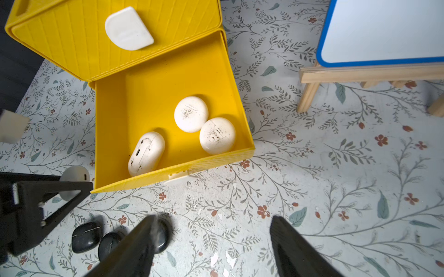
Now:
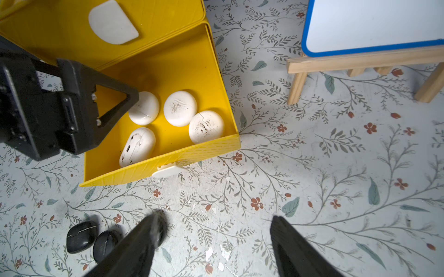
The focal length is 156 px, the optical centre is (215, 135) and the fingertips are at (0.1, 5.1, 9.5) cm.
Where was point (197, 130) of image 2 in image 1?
[209, 138]
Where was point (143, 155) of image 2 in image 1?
[152, 160]
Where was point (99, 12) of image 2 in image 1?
[116, 19]
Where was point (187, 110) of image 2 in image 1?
[199, 116]
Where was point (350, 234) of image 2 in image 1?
[358, 247]
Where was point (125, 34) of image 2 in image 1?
[141, 41]
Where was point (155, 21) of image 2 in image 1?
[171, 28]
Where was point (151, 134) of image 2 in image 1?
[161, 139]
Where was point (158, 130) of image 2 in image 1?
[167, 135]
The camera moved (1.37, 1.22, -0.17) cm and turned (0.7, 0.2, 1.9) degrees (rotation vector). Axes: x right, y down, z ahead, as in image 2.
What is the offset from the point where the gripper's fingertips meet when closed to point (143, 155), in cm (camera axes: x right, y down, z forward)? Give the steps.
In image 1: (152, 160)
Lens distortion: small
Corrected for the turn = (152, 160) rotated by (-0.7, -0.2, -1.9) degrees = (152, 164)
Shift in x = 152 − 143 = 9 px, too small to triangulate
Estimated depth ≈ 21.4 cm
Right of the camera ≈ -9.9 cm
Down from the camera ≈ 2.5 cm
From the fingertips = (right, down, depth) − fingertips = (-9.9, 2.5, 21.4) − (0.1, 5.1, 9.5) = (-10.0, -2.6, 11.9) cm
Is that point where the fingertips would close? no
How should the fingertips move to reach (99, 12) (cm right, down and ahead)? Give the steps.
In image 1: (116, 19)
Lens distortion: small
Corrected for the turn = (116, 19) rotated by (-0.7, -0.2, -1.9) degrees = (112, 25)
Shift in x = 112 − 99 = 13 px
Pixels from centre = 112 − 215 = -103 px
Depth = (focal length × move right − pixels from centre × move ahead) / shift = (156 × 1.37 − (-103) × (-0.17)) / 13 = (213.72 − 17.51) / 13 = 196.21 / 13 = 15.1 cm
Right of the camera ≈ -11.2 cm
Down from the camera ≈ -11.2 cm
From the fingertips = (right, down, depth) − fingertips = (-11.2, -11.2, 15.1) − (0.1, 5.1, 9.5) = (-11.3, -16.3, 5.6) cm
Is that point where the fingertips would close? no
